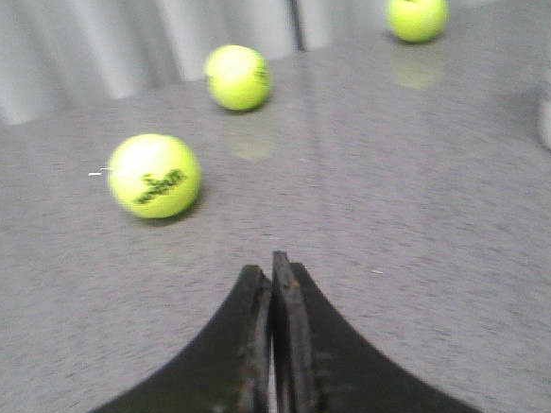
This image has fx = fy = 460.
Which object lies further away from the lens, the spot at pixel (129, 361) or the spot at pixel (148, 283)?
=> The spot at pixel (148, 283).
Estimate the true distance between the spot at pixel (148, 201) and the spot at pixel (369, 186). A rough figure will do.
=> Approx. 0.18 m.
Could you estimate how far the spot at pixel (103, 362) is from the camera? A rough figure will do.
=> Approx. 0.29 m.
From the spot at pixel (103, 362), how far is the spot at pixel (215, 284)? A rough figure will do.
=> Approx. 0.08 m.
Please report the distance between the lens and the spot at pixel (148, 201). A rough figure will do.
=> Approx. 0.36 m.
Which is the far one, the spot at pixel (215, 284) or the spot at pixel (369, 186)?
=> The spot at pixel (369, 186).
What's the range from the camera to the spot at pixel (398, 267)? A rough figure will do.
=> Approx. 0.30 m.
